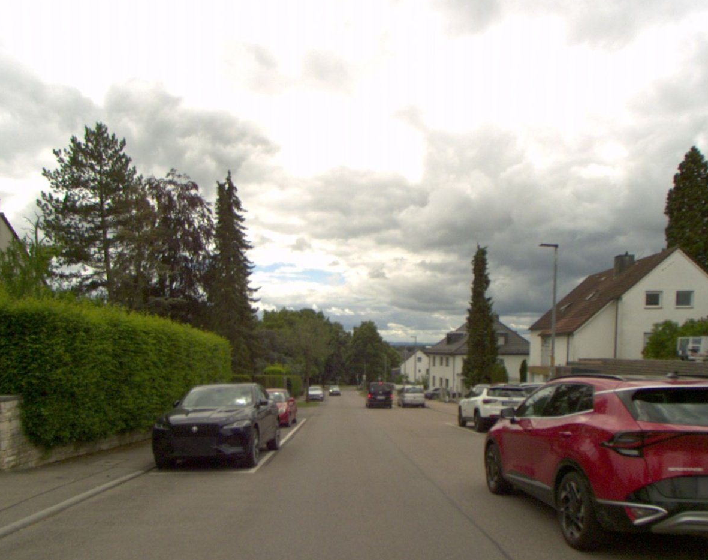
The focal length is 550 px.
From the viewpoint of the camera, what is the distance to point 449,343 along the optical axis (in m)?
72.5

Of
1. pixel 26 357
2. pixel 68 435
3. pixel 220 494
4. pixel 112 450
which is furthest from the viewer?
pixel 112 450

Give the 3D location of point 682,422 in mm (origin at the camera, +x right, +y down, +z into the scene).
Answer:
(2276, 994, 3751)

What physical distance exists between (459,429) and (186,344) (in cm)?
996

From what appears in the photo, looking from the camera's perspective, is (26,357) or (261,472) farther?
(261,472)

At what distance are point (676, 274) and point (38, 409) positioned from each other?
37225 mm

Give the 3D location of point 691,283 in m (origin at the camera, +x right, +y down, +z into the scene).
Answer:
(21.14, 0.44, 35.77)

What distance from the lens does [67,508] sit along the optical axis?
690 centimetres

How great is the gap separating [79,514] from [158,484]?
2.17 meters

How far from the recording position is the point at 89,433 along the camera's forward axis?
10.6 m

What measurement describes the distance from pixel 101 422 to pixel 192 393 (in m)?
6.32

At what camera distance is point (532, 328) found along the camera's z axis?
50.0 metres

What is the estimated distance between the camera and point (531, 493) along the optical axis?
19.1 ft

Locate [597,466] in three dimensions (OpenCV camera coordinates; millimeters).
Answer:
(2014, 1537, 4370)

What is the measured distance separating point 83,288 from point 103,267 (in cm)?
396

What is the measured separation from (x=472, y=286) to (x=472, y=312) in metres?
2.20

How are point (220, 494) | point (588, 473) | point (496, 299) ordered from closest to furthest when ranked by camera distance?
point (588, 473)
point (220, 494)
point (496, 299)

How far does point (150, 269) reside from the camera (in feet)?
133

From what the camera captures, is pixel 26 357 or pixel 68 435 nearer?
pixel 26 357

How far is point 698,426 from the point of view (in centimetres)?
359

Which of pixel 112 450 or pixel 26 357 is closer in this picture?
pixel 26 357

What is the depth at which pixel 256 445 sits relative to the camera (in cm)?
1027

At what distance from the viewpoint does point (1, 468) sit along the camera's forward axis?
8.27 metres
